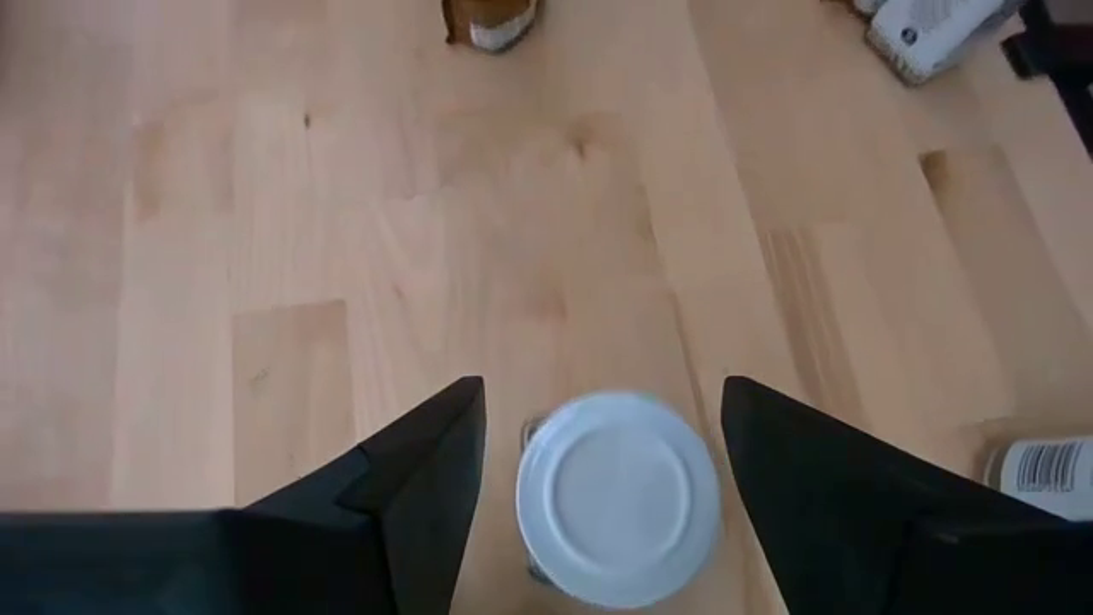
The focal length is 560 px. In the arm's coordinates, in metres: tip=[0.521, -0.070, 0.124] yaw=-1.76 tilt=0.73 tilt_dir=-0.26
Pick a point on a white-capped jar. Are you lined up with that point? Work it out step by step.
White-capped jar: pixel (615, 497)
Going straight down, the gripper lands at: (592, 423)
Gap right in the picture: about 0.004 m
Gap up in the picture: about -0.017 m
Picture right, in the arm's axes = (cos(yaw), sin(yaw)) = (cos(-1.76), sin(-1.76)) = (-0.188, -0.982)
Picture up, in the arm's axes = (-sin(yaw), cos(yaw)) = (0.982, -0.188)
Move = gap right * picture right + gap up * picture up = 0.004 * (-0.188, -0.982) + (-0.017) * (0.982, -0.188) = (-0.017, -0.001) m
New position = tip + move = (0.521, -0.070) + (-0.017, -0.001) = (0.504, -0.071) m
Length of the move = sqrt((-0.017)^2 + (-0.001)^2) = 0.017 m
Lined up (within 0.02 m)? 0.017 < 0.02, so yes
